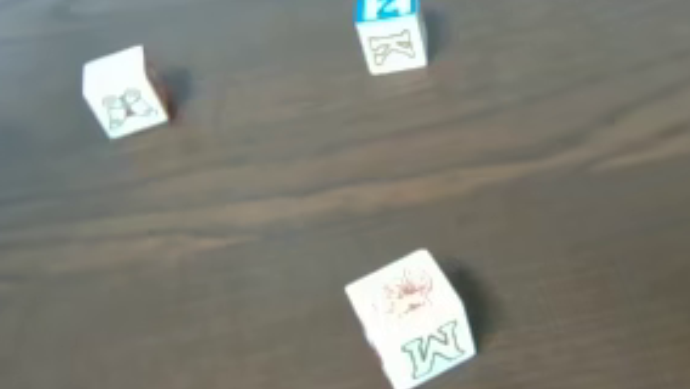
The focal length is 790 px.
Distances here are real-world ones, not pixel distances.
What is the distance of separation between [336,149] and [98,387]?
13.9 centimetres

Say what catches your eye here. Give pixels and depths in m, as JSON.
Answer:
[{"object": "white cube", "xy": [409, 324], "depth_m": 0.248}]

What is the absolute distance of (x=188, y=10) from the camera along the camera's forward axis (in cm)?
48.8

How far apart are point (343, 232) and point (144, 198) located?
0.336ft

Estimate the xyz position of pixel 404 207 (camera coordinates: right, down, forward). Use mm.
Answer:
(25, 6, 323)

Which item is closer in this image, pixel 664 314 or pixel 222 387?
pixel 664 314

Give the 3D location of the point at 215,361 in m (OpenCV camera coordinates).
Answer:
(-0.046, 0.060, 0.292)

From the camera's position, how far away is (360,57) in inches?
16.06

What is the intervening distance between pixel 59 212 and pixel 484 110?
0.199 meters

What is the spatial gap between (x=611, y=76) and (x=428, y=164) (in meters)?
0.094

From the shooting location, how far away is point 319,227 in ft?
1.074

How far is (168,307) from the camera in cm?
31.7

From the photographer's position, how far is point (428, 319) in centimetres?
24.7

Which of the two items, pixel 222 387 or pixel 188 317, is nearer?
pixel 222 387

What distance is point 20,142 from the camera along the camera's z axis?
429 mm

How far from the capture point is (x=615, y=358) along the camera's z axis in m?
0.247

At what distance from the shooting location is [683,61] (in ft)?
1.123

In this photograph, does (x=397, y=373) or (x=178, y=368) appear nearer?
(x=397, y=373)
